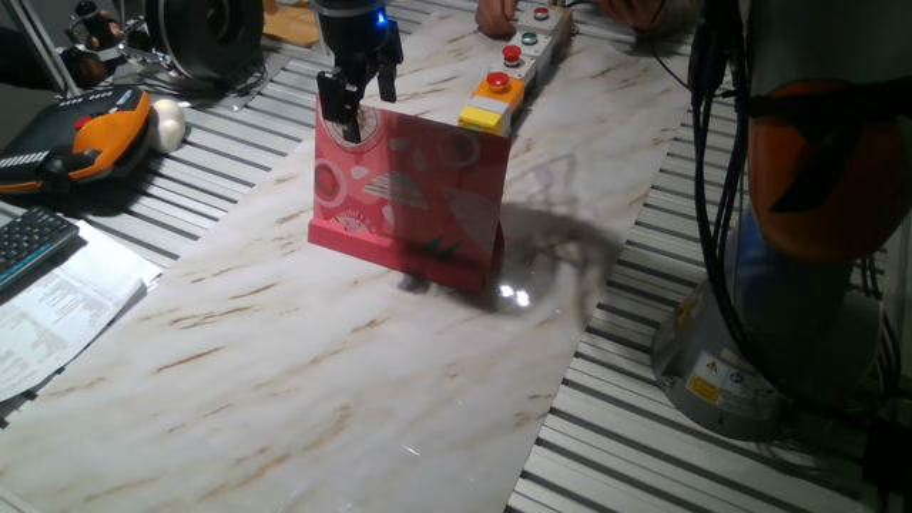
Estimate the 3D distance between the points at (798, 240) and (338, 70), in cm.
50.0
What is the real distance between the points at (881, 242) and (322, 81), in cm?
56.1
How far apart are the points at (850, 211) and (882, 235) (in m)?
0.037
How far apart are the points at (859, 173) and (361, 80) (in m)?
0.515
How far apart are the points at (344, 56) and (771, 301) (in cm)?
52.5
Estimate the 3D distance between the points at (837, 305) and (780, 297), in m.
0.055
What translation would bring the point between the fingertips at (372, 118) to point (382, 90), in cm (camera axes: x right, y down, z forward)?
1.1, -4.1, 1.7
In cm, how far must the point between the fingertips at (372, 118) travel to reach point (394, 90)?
4.8
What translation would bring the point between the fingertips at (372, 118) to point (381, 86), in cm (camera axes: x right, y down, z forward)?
0.9, -4.6, 1.3
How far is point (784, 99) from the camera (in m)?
0.489
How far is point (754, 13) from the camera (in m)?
0.495
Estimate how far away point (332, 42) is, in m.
0.730
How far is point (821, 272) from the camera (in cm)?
54.1
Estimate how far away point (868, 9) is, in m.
0.445
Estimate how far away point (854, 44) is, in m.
0.454
